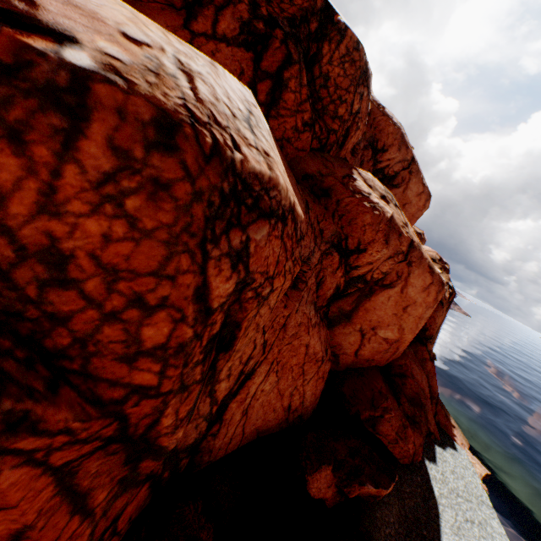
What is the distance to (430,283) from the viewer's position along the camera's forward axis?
69.5 ft

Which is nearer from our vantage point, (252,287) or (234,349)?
(252,287)

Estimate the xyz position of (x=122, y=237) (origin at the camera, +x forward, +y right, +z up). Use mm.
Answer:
(4078, -2224, 503)

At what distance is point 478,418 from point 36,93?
4889cm

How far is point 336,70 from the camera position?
1439 centimetres

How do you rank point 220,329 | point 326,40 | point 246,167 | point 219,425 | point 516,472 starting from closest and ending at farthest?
point 246,167
point 220,329
point 219,425
point 326,40
point 516,472

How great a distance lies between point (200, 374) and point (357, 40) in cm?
1772

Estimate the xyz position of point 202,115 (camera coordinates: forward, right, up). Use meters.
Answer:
(4.62, -1.16, 2.65)

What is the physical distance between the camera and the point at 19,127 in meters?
3.32

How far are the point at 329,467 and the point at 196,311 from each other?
37.0 feet

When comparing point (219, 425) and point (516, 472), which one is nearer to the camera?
point (219, 425)

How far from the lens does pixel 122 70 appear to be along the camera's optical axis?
3.88 m

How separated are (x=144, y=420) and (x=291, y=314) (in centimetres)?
718

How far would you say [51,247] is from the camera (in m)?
3.79

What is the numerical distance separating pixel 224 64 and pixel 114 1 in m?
7.30

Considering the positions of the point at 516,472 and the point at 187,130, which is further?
the point at 516,472

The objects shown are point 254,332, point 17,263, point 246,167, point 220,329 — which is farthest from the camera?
point 254,332

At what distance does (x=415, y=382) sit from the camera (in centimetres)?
2242

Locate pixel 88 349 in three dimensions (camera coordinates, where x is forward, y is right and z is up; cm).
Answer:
(439, -295, -128)

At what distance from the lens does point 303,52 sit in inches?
492

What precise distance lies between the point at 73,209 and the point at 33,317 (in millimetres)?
1803

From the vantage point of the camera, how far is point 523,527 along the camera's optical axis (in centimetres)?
2105

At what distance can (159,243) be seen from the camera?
4.27 meters
